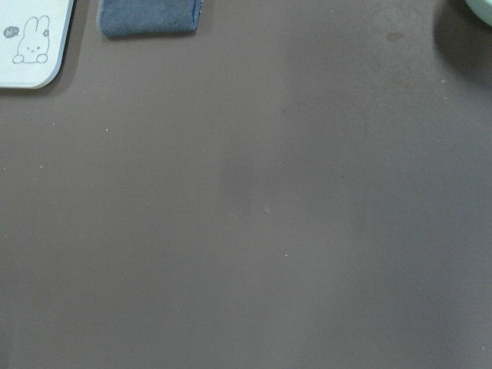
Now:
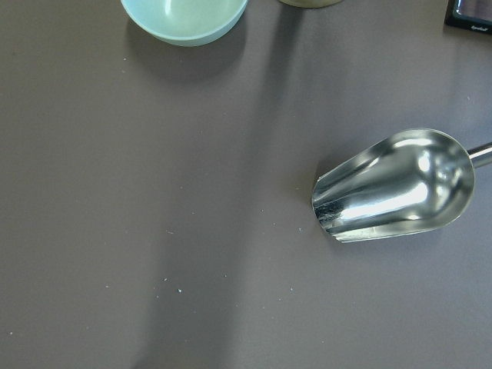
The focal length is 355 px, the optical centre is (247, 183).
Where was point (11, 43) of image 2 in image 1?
[279, 99]
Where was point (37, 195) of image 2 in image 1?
[360, 287]
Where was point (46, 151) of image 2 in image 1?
[358, 224]
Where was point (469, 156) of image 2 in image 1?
out of view
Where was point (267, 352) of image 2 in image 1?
out of view
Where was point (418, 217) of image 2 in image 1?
out of view
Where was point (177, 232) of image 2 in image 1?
out of view
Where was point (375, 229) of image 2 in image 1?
out of view
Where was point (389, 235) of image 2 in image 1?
out of view
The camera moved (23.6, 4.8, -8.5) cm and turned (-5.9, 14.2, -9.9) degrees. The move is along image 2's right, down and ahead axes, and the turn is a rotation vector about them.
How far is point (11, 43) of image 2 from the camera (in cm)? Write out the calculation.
In image 1: (279, 99)
Lens distortion: small
Corrected for the turn = (279, 99) rotated by (5.9, -14.2, 9.9) degrees = (208, 58)
Disparity in x = 208 − 11 = 197 px
Pixels from centre = 208 − 247 = -39 px
Depth = (focal length × move right − pixels from centre × move ahead) / disparity = (355 × 23.6 − (-39) × (-8.5)) / 197 = (8378 − 331.5) / 197 = 8046.5 / 197 = 40.8 cm
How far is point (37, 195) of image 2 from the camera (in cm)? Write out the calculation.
In image 1: (360, 287)
Lens distortion: small
Corrected for the turn = (360, 287) rotated by (5.9, -14.2, 9.9) degrees = (252, 254)
Disparity in x = 252 − 37 = 215 px
Pixels from centre = 252 − 247 = 5 px
Depth = (focal length × move right − pixels from centre × move ahead) / disparity = (355 × 23.6 − 5 × (-8.5)) / 215 = (8378 − (-42.5)) / 215 = 8420.5 / 215 = 39.2 cm
